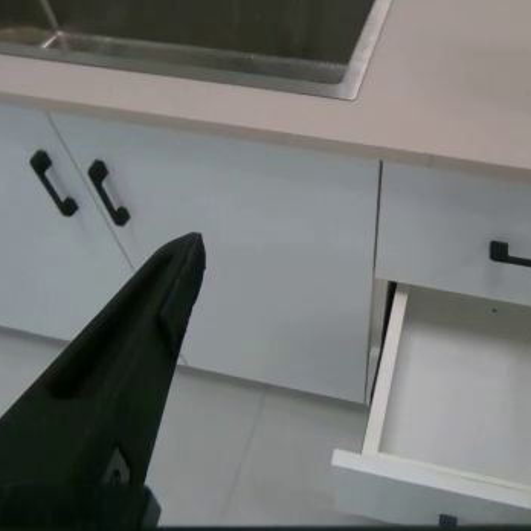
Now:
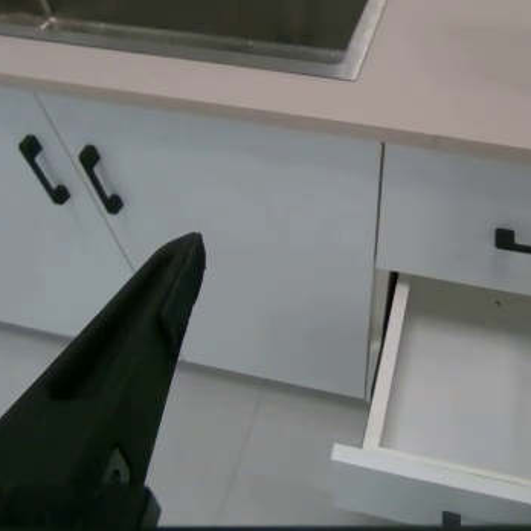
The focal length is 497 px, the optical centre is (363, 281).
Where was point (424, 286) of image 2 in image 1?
[422, 295]
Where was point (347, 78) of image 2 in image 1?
[346, 98]
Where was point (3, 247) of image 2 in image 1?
[11, 257]
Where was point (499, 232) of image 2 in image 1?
[494, 245]
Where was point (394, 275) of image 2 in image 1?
[392, 284]
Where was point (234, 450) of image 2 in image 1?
[236, 454]
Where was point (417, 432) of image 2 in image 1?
[415, 437]
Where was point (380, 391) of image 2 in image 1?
[379, 396]
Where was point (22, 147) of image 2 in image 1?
[32, 162]
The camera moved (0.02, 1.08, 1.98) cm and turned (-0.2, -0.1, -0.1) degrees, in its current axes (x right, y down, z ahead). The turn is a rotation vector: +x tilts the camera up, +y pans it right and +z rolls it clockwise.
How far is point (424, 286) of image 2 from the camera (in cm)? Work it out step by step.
Same point in image 1: (422, 295)
Lens distortion: small
With the camera's turn undone = (422, 295) rotated by (0.2, 0.1, 0.1) degrees = (423, 293)
Parallax in y = 293 − 286 = 7 px, too small to triangulate
Depth ≈ 79.0 cm
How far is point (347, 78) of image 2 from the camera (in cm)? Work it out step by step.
Same point in image 1: (346, 98)
Lens distortion: small
With the camera's turn undone = (346, 98) rotated by (0.2, 0.1, 0.1) degrees = (347, 96)
Parallax in y = 96 − 78 = 18 px
Pixels from centre = 96 − 281 = -185 px
Depth = (focal length × move down − pixels from centre × move ahead) / parallax = (497 × 1.08 − (-185) × 1.98) / 18 = (536.76 − (-366.3)) / 18 = 903.06 / 18 = 50.2 cm
